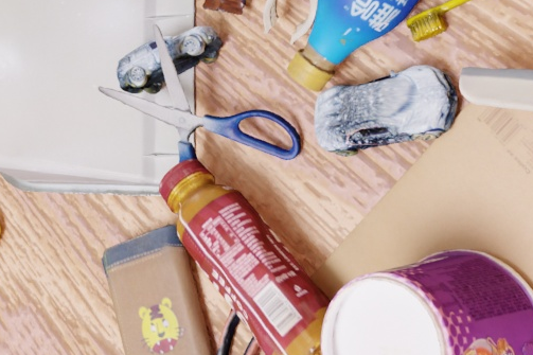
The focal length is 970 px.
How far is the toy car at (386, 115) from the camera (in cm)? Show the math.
Edges: (314, 129), (456, 93)
Physical size parallel to the image plane ≈ 9.9 cm
Size in the image = √((456 − 314)² + (129 − 93)²) = 146 px
Distance = focal length × physical size / size in the image = 970 × 9.9 / 146 = 65.8 cm
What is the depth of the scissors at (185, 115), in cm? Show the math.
Edges: (155, 47), (300, 152)
Physical size parallel to the image plane ≈ 13.8 cm
Size in the image = √((300 − 155)² + (152 − 47)²) = 179 px
Distance = focal length × physical size / size in the image = 970 × 13.8 / 179 = 74.8 cm
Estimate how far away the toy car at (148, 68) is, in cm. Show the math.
Edges: (119, 86), (216, 32)
Physical size parallel to the image plane ≈ 9.0 cm
Size in the image = √((216 − 119)² + (86 − 32)²) = 111 px
Distance = focal length × physical size / size in the image = 970 × 9.0 / 111 = 78.6 cm
